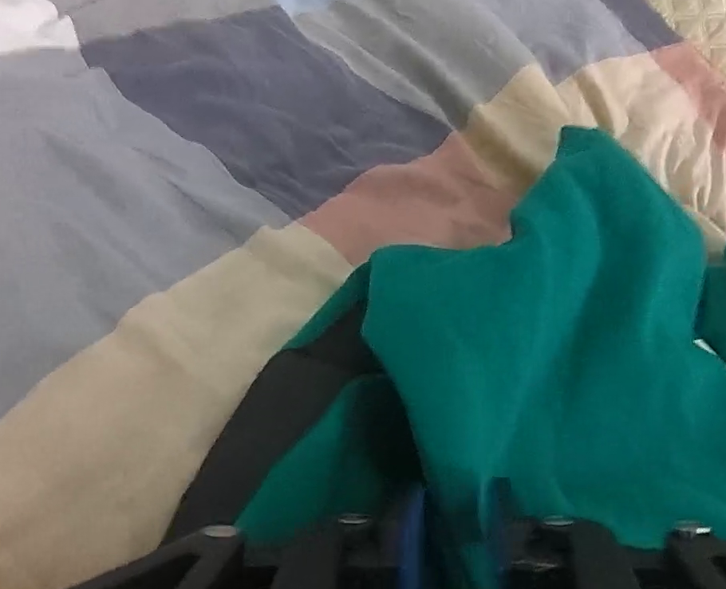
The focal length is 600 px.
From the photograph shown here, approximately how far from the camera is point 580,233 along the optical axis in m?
0.245

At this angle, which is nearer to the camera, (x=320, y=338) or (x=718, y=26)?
(x=320, y=338)

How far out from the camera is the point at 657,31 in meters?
0.600

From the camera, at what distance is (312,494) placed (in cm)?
15.6

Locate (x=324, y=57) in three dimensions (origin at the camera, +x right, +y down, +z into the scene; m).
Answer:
(-0.032, -0.167, 0.405)

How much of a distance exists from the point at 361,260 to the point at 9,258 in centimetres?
14.9

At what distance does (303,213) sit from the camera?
0.901 ft

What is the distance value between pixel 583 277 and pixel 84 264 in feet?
0.634

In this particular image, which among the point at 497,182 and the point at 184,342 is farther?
the point at 497,182

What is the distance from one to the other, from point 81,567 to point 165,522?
0.028 m

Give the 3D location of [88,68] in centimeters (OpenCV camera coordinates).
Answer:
(-14.4, -11.7, 27.2)

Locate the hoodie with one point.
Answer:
(540, 330)

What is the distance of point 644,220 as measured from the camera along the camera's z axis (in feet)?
0.847

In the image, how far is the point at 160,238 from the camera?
0.730ft

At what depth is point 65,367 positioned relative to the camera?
168mm

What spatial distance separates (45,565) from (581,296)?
215mm

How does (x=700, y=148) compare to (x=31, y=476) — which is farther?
(x=700, y=148)

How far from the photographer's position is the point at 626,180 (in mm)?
272
